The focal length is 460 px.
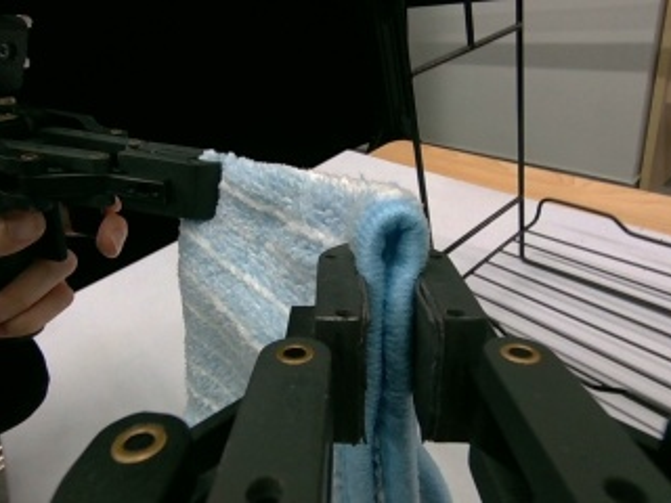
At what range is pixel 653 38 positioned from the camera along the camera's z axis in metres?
1.165

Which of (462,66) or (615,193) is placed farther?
(462,66)

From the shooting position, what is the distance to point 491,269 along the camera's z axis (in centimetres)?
39.3

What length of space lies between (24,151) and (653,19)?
145.5cm

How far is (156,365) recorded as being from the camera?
15.11 inches

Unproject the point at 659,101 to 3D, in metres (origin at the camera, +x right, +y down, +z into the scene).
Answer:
(0.887, -0.410, 1.230)

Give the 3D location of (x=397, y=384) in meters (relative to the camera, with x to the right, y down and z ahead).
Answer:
(0.013, 0.027, 0.092)

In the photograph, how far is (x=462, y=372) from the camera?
7.6 centimetres

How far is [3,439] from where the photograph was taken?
0.351 m

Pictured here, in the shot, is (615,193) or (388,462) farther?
(615,193)

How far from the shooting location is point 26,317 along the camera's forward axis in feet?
0.719

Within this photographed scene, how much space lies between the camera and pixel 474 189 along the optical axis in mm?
512

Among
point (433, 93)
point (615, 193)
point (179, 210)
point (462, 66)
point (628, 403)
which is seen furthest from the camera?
point (433, 93)

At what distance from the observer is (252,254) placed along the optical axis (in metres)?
0.167

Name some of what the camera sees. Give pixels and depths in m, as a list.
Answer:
- towel [273, 242]: 0.159 m

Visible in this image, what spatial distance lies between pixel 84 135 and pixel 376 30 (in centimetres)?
141.9

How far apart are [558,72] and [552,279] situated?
1.279 m

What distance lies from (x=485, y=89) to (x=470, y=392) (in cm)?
173.4
